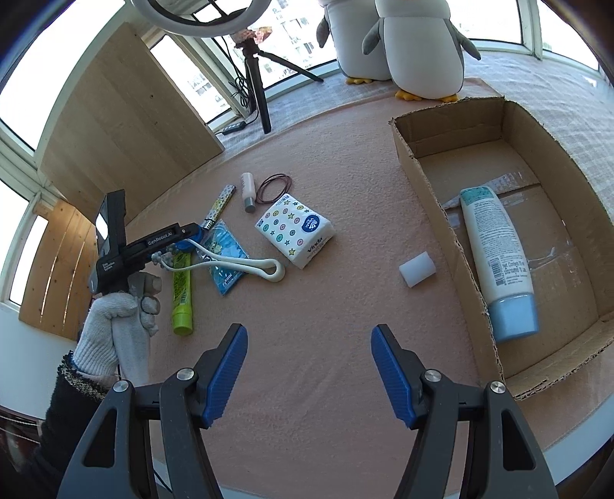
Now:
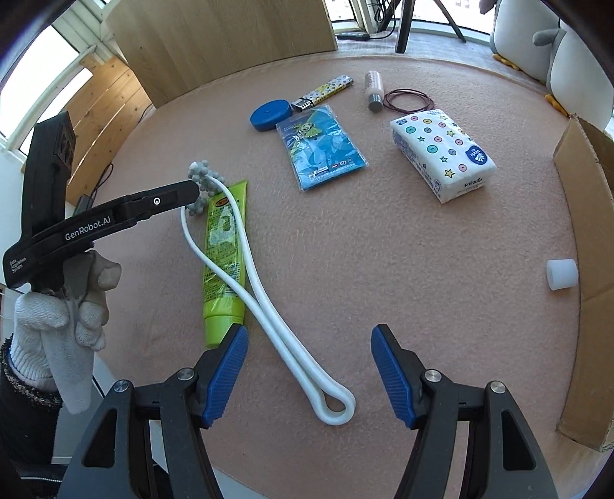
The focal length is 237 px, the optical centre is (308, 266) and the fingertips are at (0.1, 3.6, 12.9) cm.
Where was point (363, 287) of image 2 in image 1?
[270, 344]
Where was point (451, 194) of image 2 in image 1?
[303, 261]
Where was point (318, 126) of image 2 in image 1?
[219, 242]
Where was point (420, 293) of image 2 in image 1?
[302, 335]
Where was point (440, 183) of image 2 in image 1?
[290, 260]
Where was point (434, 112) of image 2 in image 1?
[281, 200]
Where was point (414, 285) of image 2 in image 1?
[297, 332]
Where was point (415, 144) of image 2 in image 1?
[270, 238]
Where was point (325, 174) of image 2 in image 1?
[231, 280]
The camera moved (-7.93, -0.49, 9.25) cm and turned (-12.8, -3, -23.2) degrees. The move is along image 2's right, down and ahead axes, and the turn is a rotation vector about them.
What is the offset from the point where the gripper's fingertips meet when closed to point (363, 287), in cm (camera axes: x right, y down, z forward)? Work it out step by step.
Same point in image 1: (270, 344)
Lens distortion: small
Without the rotation = (270, 344) rotated by (12.8, 3, 23.2) degrees = (268, 272)
Disparity in x = 268 - 363 = -95 px
Pixels from centre = 268 - 308 = -40 px
Depth = (focal length * move right - pixels from centre * move ahead) / disparity = (237 * (-7.93) - (-40) * 9.25) / (-95) = (-1879.41 - (-370)) / (-95) = -1509.41 / (-95) = 15.9 cm
Right of the camera = (x - centre x) * depth / focal length = (363 - 308) * 15.9 / 237 = 3.7 cm
Down from the camera = (y - centre y) * depth / focal length = (287 - 266) * 15.9 / 237 = 1.4 cm
From the fingertips = (right, down, depth) - fingertips = (3.7, 1.4, 15.9) - (0.1, 3.6, 12.9) = (3.6, -2.2, 3.0) cm
Would closing now pinch that exact spot? no
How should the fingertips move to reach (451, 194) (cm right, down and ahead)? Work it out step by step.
Same point in image 1: (303, 261)
Lens distortion: too large to triangulate
Depth ~ 13.5 cm
Right of the camera ~ 9.8 cm
Down from the camera ~ -5.0 cm
From the fingertips = (right, down, depth) - fingertips = (9.8, -5.0, 13.5) - (0.1, 3.6, 12.9) = (9.7, -8.6, 0.6) cm
Would closing now pinch that exact spot? no
